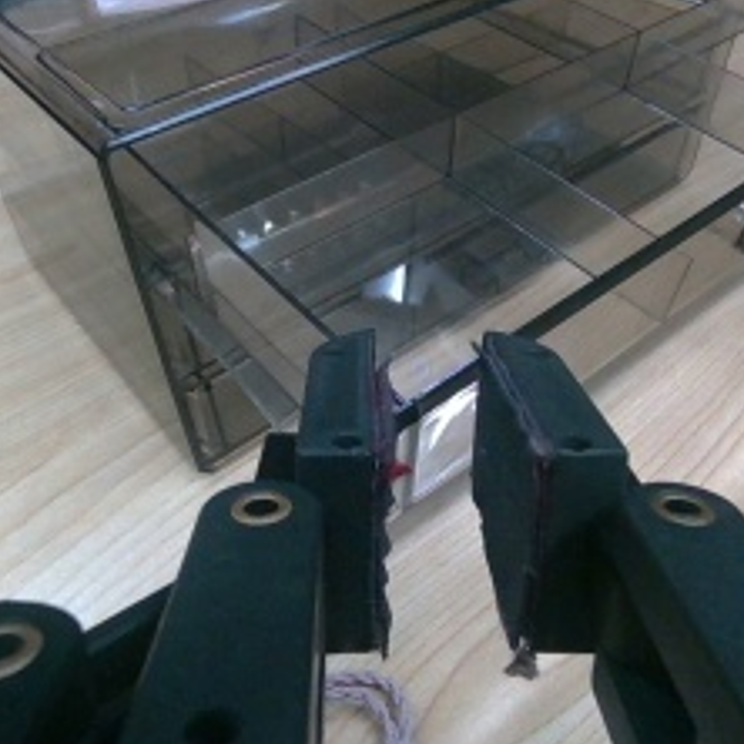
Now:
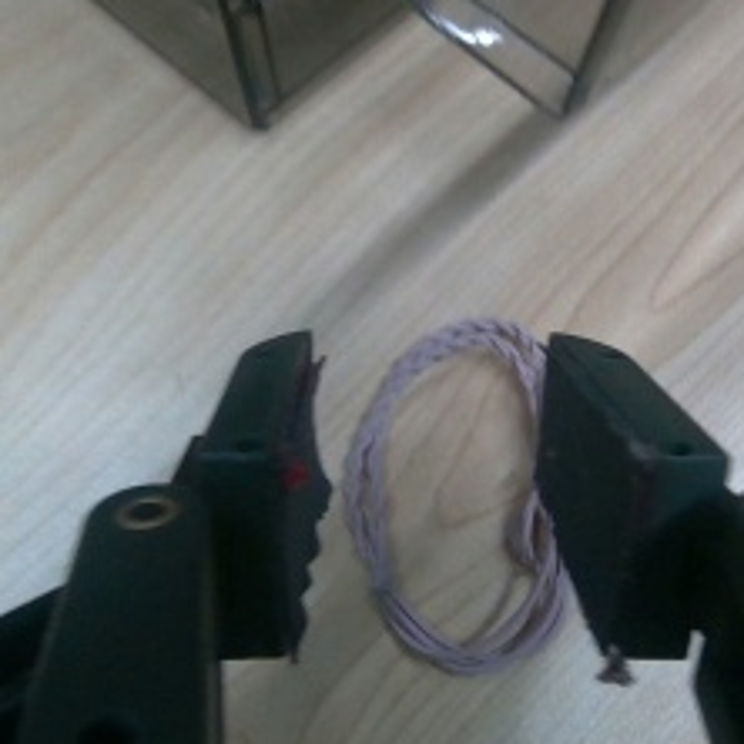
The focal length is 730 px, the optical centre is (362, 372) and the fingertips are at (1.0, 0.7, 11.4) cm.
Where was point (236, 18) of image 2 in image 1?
[184, 391]
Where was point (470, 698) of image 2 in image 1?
out of view
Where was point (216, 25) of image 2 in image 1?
[169, 393]
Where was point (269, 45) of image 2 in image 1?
[217, 409]
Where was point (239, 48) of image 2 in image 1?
[186, 412]
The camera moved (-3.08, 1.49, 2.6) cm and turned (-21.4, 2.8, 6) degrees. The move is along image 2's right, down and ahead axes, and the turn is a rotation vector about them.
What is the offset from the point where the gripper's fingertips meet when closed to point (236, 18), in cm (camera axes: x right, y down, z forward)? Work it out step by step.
Match in image 1: (184, 391)
Lens distortion: small
Without the rotation = (184, 391) rotated by (21.4, -2.8, -6) degrees = (122, 129)
Shift in x = 122 − 236 = -114 px
Pixels from centre = 122 − 362 = -240 px
Depth = (focal length × move right − pixels from centre × move ahead) ÷ shift = (730 × (-3.08) − (-240) × 2.6) ÷ (-114) = (-2248.4 − (-624)) ÷ (-114) = -1624.4 ÷ (-114) = 14.2 cm
Right of the camera = (x − centre x) × depth ÷ focal length = (236 − 362) × 14.2 ÷ 730 = -2.5 cm
Down from the camera = (y − centre y) × depth ÷ focal length = (18 − 372) × 14.2 ÷ 730 = -6.9 cm
Offset = (right, down, depth) − fingertips = (-2.5, -6.9, 14.2) − (1.0, 0.7, 11.4) = (-3.5, -7.6, 2.8) cm
Would closing now pinch that exact spot? no
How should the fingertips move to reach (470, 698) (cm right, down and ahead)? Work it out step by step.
Match in image 1: out of view, so can't triangulate
Depth by eye ≈ 13.3 cm
Right of the camera = (x − centre x) × depth ÷ focal length = (470 − 362) × 13.3 ÷ 730 = 2.0 cm
Down from the camera = (y − centre y) × depth ÷ focal length = (698 − 372) × 13.3 ÷ 730 = 5.9 cm
Offset = (right, down, depth) − fingertips = (2.0, 5.9, 13.3) − (1.0, 0.7, 11.4) = (1.0, 5.2, 1.9) cm
Would closing now pinch that exact spot? no
